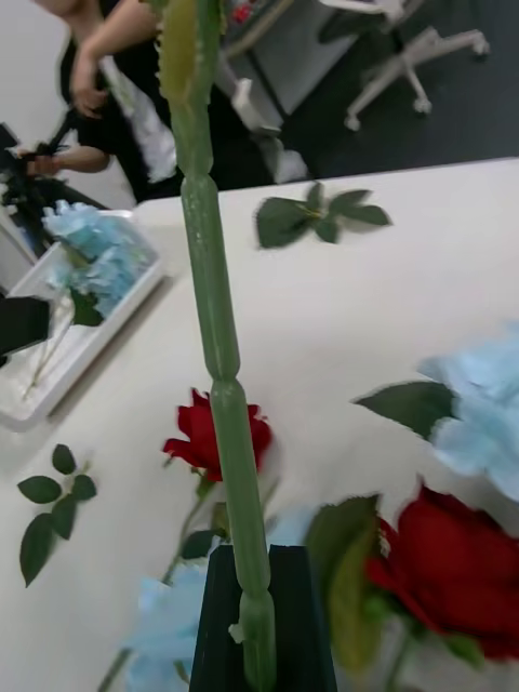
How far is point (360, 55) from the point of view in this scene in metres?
2.901

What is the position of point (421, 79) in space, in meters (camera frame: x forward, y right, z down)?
(2.219, 0.882, -1.416)

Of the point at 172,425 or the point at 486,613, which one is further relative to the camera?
the point at 172,425

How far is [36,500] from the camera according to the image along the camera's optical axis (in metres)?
0.507

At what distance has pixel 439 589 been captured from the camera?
0.201m

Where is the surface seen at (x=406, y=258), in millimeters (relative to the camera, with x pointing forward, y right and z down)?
(430, 154, -90)

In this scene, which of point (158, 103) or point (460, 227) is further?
point (158, 103)

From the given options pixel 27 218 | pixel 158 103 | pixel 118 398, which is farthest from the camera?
pixel 158 103

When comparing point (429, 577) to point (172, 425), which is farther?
point (172, 425)

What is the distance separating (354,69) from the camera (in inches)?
110.46

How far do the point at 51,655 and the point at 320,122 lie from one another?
2.839 metres

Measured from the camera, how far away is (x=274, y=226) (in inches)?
22.86

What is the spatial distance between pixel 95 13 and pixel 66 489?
1.266m

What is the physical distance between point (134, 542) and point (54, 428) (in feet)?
0.950

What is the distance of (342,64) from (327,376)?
10.976 feet

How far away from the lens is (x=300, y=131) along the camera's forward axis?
270.3 cm

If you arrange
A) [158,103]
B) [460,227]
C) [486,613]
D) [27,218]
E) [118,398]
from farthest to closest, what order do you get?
[158,103] > [27,218] > [118,398] > [460,227] > [486,613]

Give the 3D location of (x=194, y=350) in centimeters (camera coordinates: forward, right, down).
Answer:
(54.4, -7.6, 0.4)

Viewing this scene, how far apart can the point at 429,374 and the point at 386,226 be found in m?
0.282

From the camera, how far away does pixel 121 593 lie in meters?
0.379

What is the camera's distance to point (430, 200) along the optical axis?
461 mm

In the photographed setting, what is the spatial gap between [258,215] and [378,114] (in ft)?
6.798

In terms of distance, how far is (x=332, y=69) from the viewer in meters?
3.029
